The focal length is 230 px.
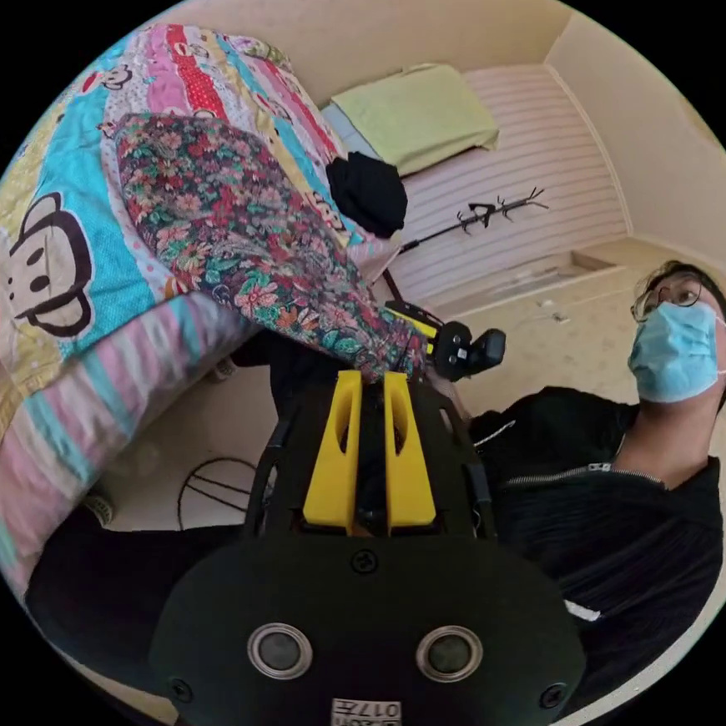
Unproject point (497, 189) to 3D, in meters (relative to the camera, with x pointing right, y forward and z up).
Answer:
(1.390, 1.858, 1.881)

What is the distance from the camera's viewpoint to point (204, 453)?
0.734 meters

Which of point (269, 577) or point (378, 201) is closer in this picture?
point (269, 577)

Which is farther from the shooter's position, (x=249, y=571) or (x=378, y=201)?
(x=378, y=201)

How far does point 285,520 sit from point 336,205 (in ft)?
2.963

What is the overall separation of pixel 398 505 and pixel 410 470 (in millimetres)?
13

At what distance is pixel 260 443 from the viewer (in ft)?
3.090

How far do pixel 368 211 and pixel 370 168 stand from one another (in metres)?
0.216

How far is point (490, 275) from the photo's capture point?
8.271 feet

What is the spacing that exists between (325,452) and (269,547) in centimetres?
3.7

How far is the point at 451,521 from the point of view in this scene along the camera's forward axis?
55mm

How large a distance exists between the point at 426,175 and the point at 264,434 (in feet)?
9.192

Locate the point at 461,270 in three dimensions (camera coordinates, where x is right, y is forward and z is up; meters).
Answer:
(1.196, 2.644, 1.161)

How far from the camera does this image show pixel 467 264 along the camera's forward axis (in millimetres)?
2552

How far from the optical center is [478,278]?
2614 mm

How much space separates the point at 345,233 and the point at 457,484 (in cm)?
79.2

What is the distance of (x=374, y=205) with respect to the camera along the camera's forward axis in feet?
2.455

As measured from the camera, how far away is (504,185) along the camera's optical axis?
5.906ft

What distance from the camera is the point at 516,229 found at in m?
2.040

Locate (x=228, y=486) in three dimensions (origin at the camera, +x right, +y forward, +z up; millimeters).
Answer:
(-537, 758, -469)
